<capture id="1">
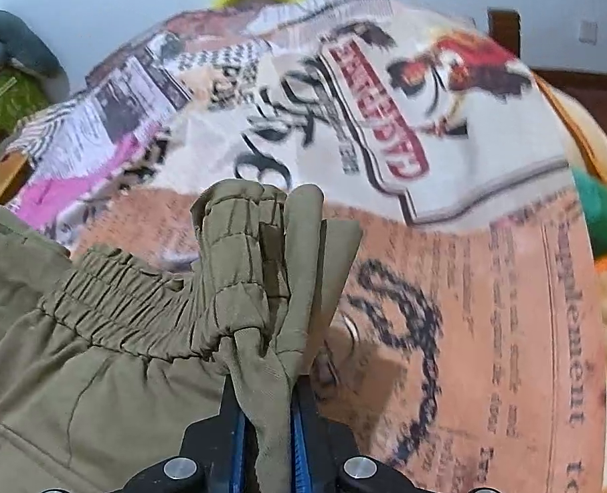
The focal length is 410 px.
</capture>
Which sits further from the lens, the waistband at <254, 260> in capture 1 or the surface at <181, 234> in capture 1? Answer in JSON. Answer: {"answer": "surface at <181, 234> in capture 1"}
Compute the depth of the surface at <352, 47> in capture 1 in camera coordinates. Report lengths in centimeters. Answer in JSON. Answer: {"answer_cm": 47.2}
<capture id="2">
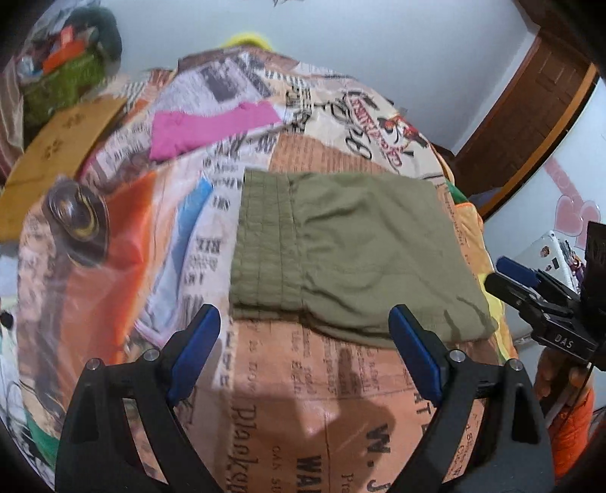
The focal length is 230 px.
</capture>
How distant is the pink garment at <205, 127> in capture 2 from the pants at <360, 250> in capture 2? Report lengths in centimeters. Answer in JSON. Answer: {"answer_cm": 37.6}
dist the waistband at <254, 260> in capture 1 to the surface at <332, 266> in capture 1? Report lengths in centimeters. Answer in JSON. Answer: {"answer_cm": 2.8}
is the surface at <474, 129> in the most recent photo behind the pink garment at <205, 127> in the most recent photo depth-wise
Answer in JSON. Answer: {"answer": true}
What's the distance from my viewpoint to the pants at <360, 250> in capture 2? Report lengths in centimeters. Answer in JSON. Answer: {"answer_cm": 21.8}
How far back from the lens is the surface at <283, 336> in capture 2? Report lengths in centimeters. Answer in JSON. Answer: {"answer_cm": 16.2}
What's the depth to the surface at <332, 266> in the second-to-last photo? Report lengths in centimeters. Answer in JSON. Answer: {"answer_cm": 14.6}
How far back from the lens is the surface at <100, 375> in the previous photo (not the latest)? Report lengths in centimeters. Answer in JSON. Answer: {"answer_cm": 15.0}
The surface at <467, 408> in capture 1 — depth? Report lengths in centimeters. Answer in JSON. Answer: {"answer_cm": 19.2}
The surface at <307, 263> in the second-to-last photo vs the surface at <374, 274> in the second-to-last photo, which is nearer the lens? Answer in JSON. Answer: {"answer": "surface at <307, 263> in the second-to-last photo"}
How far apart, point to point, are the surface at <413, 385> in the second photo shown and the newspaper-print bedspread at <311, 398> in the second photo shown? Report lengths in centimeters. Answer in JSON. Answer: {"answer_cm": 8.5}
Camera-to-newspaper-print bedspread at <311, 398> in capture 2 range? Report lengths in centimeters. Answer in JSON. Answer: {"answer_cm": 12.9}
